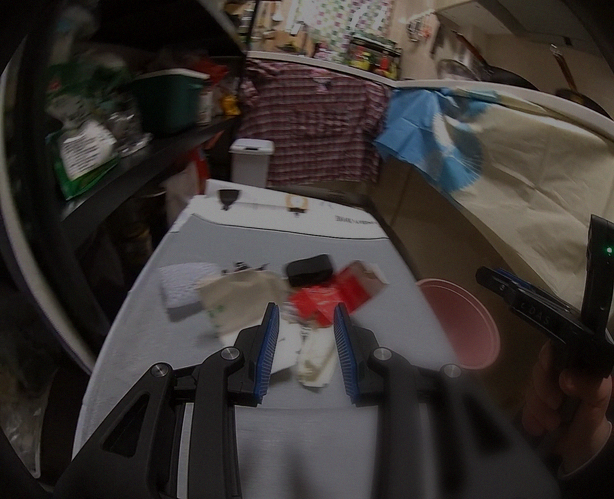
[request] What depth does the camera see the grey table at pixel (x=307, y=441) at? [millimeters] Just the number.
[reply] 175
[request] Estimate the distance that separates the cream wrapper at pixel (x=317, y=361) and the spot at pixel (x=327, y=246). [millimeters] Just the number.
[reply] 268
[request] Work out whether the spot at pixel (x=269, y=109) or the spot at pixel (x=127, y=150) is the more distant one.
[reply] spot at pixel (x=269, y=109)
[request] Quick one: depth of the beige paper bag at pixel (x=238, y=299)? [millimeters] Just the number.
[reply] 249
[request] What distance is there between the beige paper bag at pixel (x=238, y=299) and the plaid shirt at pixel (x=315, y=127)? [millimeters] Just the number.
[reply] 1129
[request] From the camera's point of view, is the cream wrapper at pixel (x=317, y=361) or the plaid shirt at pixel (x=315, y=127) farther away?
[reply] plaid shirt
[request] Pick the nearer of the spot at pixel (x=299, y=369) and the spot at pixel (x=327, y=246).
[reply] spot at pixel (x=299, y=369)
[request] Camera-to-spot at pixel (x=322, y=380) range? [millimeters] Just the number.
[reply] 230
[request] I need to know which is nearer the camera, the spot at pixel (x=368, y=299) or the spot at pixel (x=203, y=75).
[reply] spot at pixel (x=368, y=299)
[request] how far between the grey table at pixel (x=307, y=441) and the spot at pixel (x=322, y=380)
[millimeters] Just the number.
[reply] 74
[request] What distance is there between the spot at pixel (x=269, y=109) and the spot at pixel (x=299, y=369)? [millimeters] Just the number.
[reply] 1182
